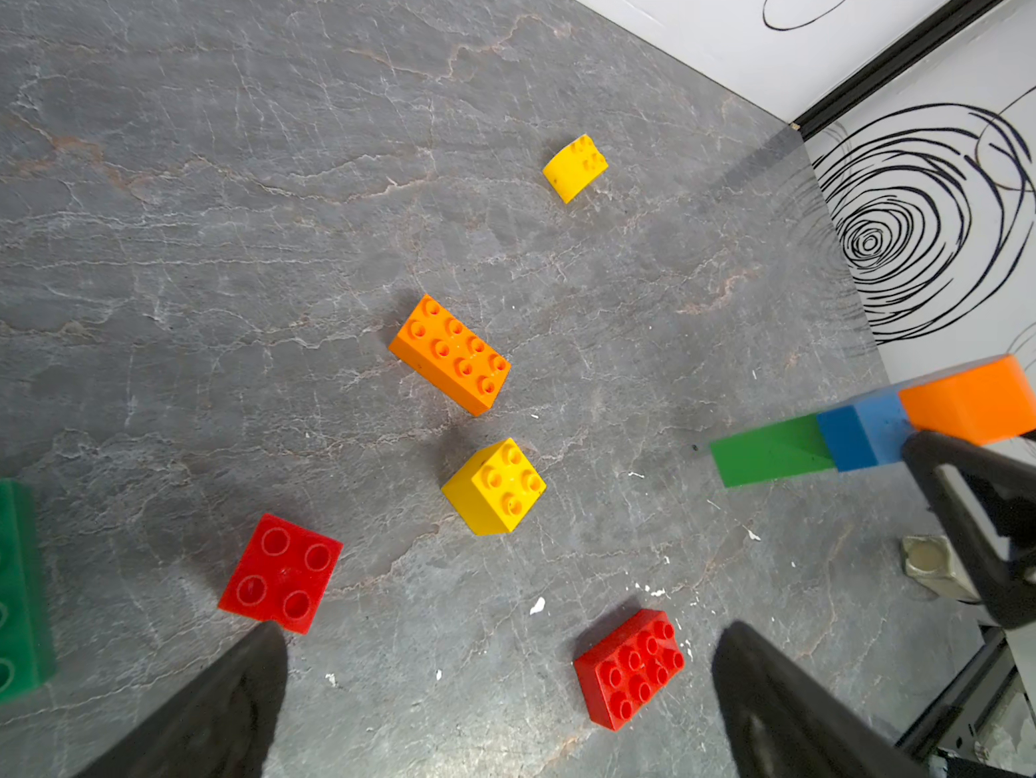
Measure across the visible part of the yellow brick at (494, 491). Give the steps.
Actual size ≈ 4.4 cm
Edges: (461, 517), (530, 464)
Size in the image = √((530 - 461)² + (517 - 464)²) = 87 px
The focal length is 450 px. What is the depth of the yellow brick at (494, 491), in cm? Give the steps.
Depth = focal length × actual size / size in the image = 450 × 4.4 / 87 = 22.8 cm
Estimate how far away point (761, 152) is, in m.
0.61
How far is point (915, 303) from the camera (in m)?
0.63
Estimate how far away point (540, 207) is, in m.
0.35
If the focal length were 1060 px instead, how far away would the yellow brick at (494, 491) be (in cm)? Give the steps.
Depth = focal length × actual size / size in the image = 1060 × 4.4 / 87 = 53.6 cm
